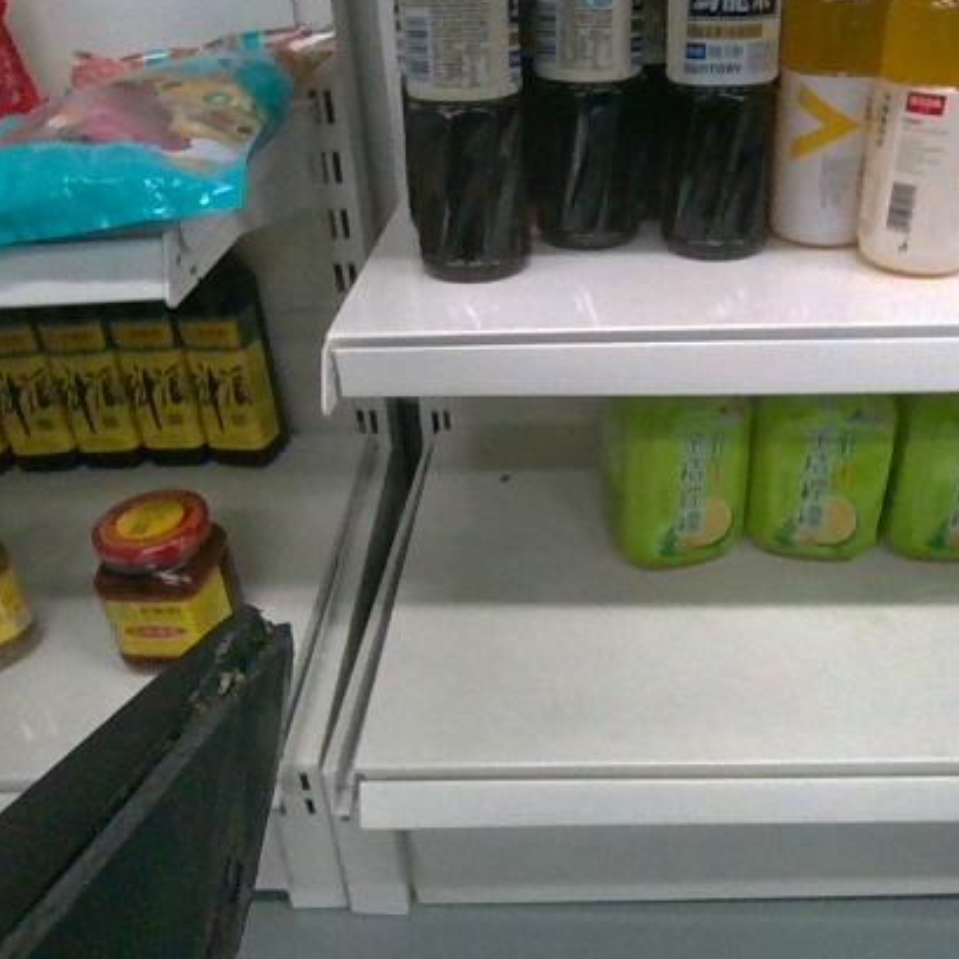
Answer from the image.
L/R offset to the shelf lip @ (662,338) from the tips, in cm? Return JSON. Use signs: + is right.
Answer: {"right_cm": 4.0}
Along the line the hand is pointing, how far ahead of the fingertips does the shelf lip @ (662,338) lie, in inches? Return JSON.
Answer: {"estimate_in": 14.0}
